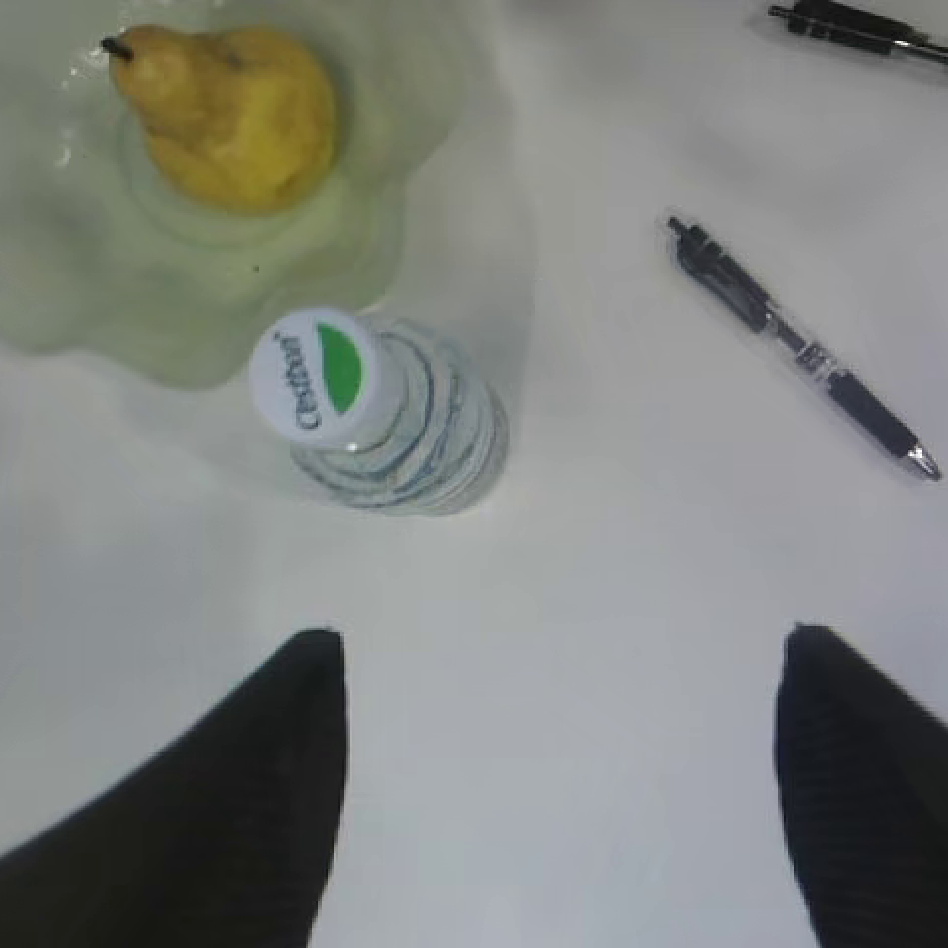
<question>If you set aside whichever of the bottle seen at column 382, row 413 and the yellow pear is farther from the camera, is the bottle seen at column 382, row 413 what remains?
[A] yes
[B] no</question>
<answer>[A]</answer>
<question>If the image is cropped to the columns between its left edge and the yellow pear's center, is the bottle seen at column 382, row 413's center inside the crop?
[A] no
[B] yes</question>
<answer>[A]</answer>
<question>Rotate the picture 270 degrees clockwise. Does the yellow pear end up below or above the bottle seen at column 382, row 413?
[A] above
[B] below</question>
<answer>[B]</answer>
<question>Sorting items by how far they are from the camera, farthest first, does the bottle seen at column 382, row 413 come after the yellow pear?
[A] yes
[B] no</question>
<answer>[A]</answer>
